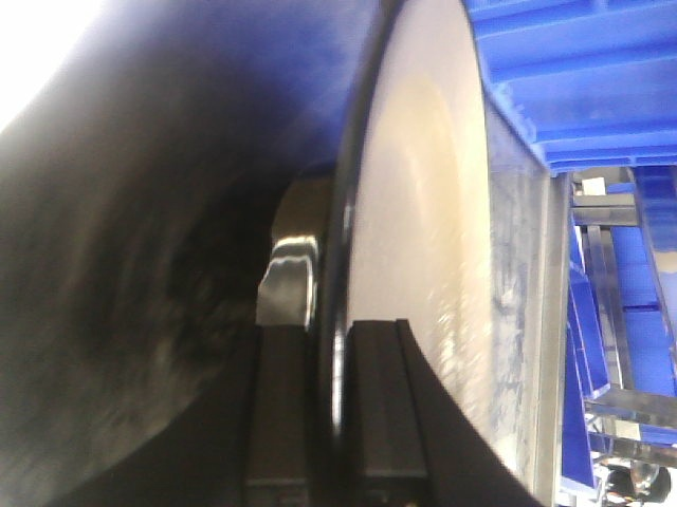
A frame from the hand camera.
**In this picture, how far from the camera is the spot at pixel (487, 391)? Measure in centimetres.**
Approximately 26.3 cm

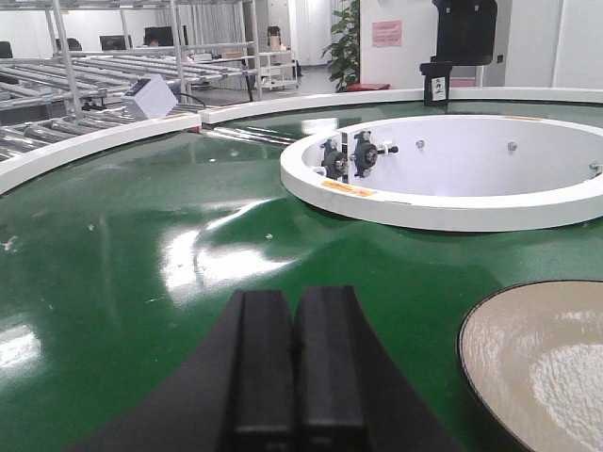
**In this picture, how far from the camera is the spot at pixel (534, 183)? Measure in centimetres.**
Approximately 98.9 cm

